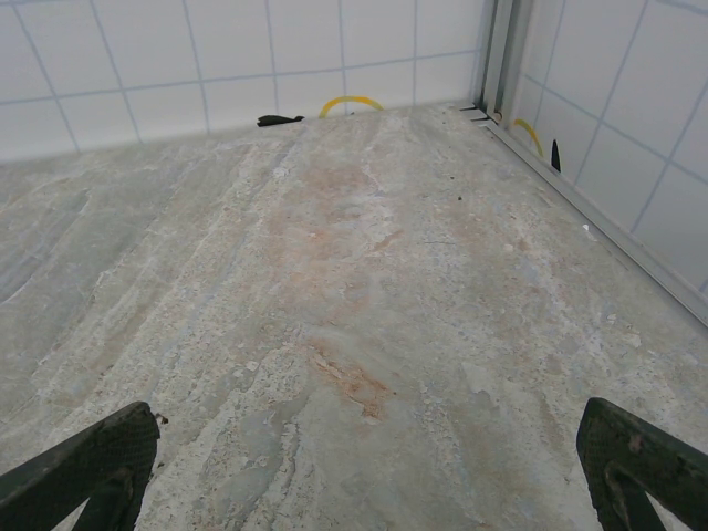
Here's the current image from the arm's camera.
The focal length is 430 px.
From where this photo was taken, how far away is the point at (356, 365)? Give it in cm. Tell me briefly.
Maybe 21.5 cm.
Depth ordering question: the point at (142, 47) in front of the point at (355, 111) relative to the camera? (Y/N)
Y
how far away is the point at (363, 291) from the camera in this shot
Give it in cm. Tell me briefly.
It's 25.3 cm away.
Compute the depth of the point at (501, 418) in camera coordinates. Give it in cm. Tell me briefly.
Maybe 19.2 cm.
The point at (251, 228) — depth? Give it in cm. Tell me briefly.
Close to 30.2 cm.
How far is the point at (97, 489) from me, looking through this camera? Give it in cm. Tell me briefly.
The point at (97, 489) sits about 7.6 cm away.
